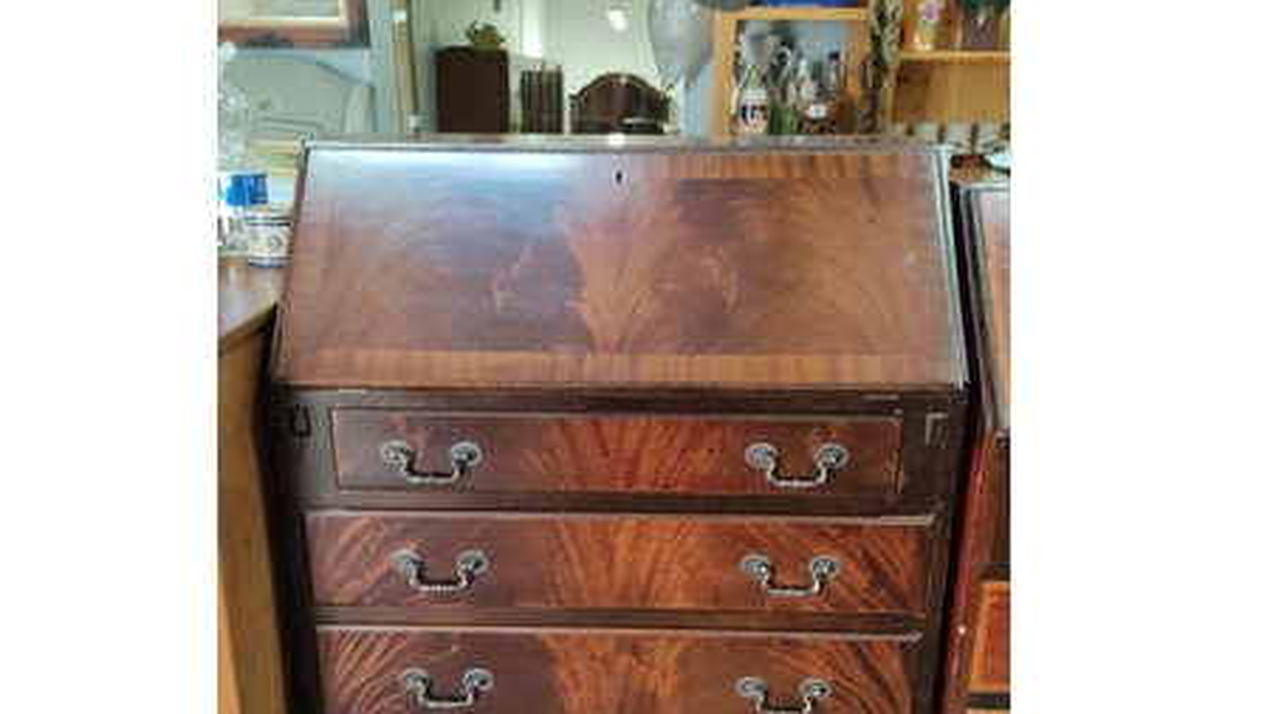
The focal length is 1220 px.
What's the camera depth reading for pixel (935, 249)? Around 1.21 m.
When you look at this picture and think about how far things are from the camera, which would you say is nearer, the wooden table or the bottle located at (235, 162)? The wooden table.
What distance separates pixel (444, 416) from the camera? Around 1.20 m.
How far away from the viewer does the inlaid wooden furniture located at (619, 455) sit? Around 1.21 m.
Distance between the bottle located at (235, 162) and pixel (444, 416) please Around 0.70 m.
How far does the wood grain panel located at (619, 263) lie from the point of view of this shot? Around 1.22 m.
